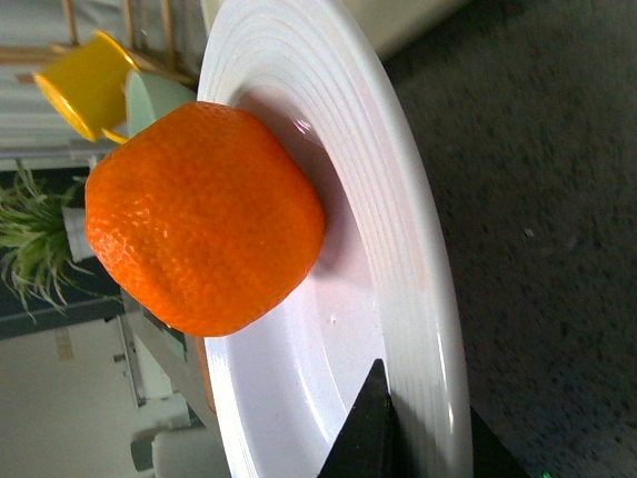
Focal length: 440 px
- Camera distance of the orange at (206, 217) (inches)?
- It's about 4.9 in away.
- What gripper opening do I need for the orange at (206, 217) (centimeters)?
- I'd put it at 6.5 cm.
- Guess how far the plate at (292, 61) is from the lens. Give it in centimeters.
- Around 10.7 cm.
